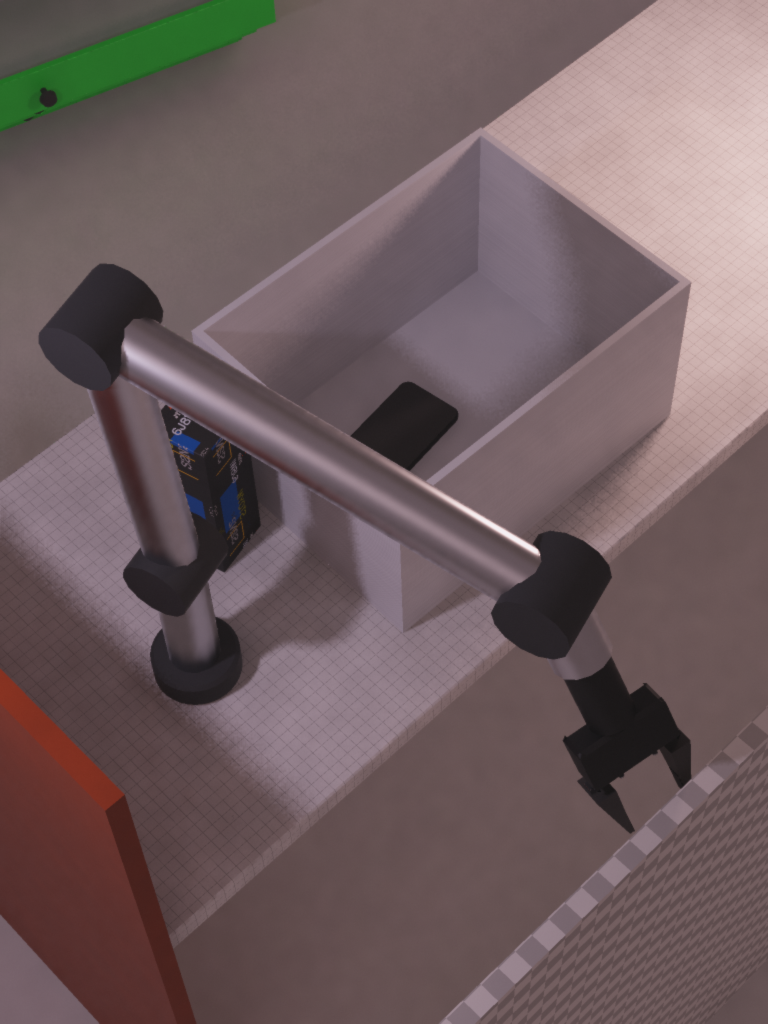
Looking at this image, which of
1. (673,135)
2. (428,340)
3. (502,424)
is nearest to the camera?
(502,424)

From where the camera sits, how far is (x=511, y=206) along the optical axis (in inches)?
82.36

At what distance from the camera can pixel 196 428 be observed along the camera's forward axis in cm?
186.2

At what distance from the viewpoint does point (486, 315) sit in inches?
86.44

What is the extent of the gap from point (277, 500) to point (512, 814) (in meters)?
0.73

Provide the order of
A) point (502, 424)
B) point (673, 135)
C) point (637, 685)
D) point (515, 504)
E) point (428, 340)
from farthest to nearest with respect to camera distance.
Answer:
point (637, 685) → point (673, 135) → point (428, 340) → point (515, 504) → point (502, 424)

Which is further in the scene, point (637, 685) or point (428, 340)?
point (637, 685)

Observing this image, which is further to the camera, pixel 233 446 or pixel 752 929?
pixel 752 929

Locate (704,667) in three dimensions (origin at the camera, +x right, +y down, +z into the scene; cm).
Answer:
(44.1, 21.4, 266.8)

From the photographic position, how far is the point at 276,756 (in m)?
1.90

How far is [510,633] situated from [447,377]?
2.216ft

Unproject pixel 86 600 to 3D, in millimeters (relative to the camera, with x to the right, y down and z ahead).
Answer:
(-307, 91, 2001)

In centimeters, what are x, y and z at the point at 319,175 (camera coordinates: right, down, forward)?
(-10.7, -55.7, 320.4)

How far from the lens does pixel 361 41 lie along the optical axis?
3.38 meters

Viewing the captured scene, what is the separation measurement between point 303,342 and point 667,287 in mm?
389

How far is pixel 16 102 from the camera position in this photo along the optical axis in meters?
3.00

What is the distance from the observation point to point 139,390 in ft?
5.13

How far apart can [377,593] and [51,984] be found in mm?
815

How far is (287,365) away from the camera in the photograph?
206.7 centimetres

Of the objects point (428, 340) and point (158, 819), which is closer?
point (158, 819)

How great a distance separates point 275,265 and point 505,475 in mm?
1278

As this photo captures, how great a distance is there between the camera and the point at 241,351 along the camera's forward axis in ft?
6.51

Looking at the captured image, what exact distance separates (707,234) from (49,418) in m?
1.13
